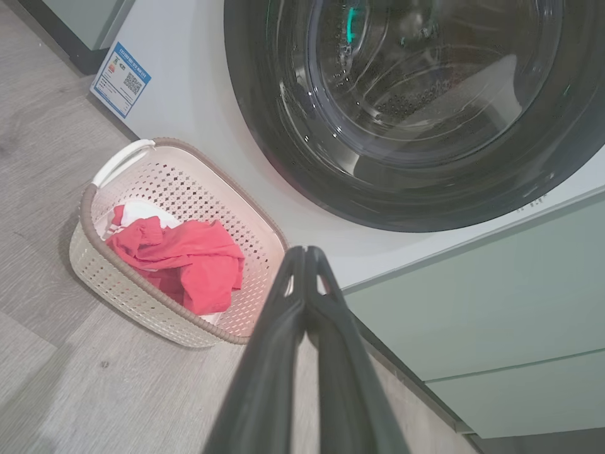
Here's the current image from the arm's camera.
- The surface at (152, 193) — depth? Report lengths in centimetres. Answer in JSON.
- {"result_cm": 54}
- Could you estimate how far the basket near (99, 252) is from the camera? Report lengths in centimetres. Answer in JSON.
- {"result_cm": 34}
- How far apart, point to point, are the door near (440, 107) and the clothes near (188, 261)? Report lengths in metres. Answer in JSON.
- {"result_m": 0.43}
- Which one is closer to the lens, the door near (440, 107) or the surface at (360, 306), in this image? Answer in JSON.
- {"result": "door near (440, 107)"}
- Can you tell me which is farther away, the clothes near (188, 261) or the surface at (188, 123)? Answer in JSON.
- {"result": "surface at (188, 123)"}
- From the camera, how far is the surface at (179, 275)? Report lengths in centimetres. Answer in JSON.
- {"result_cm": 45}
